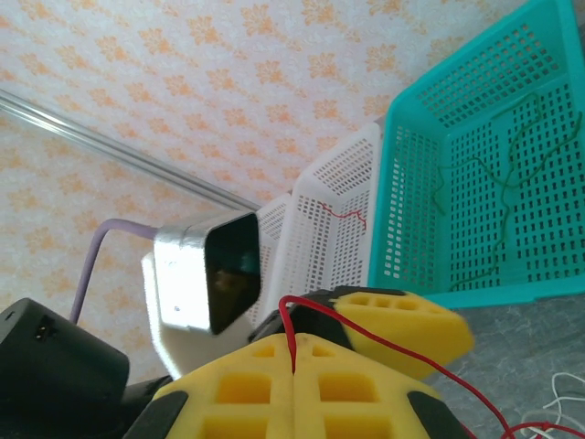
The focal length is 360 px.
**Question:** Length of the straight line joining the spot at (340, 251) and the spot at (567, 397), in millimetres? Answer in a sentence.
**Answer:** The 3D distance between the spot at (340, 251) and the spot at (567, 397) comes to 434 millimeters.

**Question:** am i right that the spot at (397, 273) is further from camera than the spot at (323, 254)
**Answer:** nope

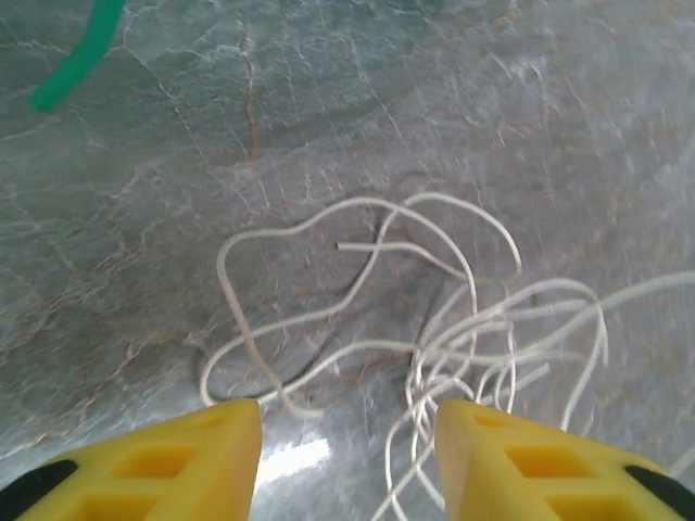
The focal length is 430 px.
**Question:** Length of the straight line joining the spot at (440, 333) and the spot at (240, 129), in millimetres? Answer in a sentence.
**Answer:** The 3D distance between the spot at (440, 333) and the spot at (240, 129) comes to 104 millimeters.

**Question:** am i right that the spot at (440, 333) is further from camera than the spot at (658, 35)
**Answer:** nope

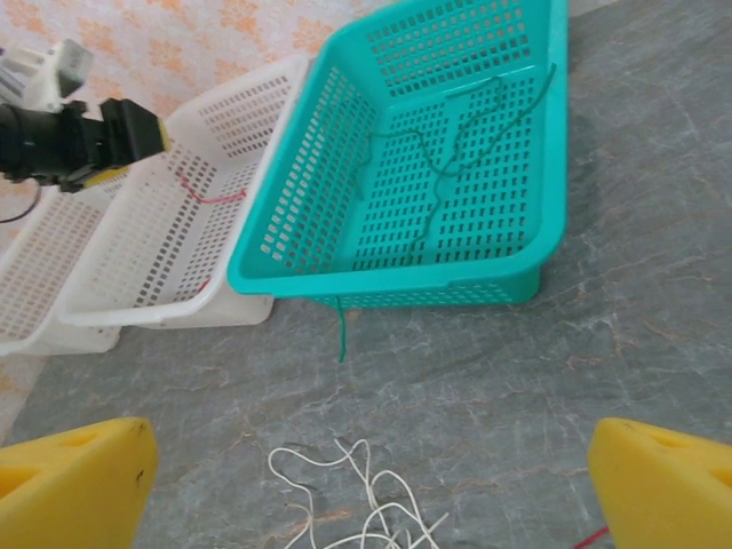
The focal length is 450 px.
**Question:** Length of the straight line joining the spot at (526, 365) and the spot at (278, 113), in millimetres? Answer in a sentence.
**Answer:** The 3D distance between the spot at (526, 365) and the spot at (278, 113) comes to 458 millimeters.

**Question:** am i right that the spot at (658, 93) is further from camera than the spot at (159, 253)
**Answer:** nope

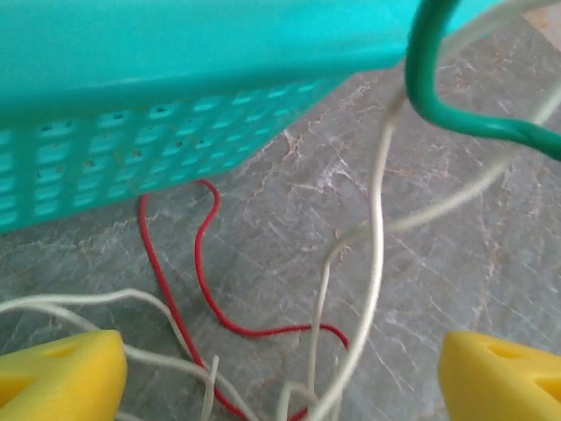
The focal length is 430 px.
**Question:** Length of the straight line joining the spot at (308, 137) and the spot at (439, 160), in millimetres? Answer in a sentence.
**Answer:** The 3D distance between the spot at (308, 137) and the spot at (439, 160) comes to 83 millimeters.

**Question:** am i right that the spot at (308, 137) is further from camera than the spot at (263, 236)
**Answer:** yep

